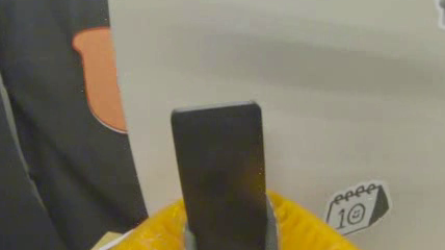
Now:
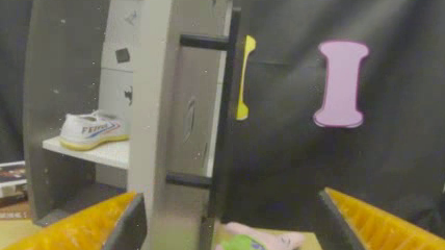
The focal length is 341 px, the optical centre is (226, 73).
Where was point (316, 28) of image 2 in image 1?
out of view
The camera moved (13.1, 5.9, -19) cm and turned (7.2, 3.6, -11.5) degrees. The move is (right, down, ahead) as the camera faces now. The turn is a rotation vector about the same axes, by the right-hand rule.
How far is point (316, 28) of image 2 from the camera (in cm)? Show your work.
In image 1: out of view, so can't triangulate
Depth by eye ≈ 103.7 cm
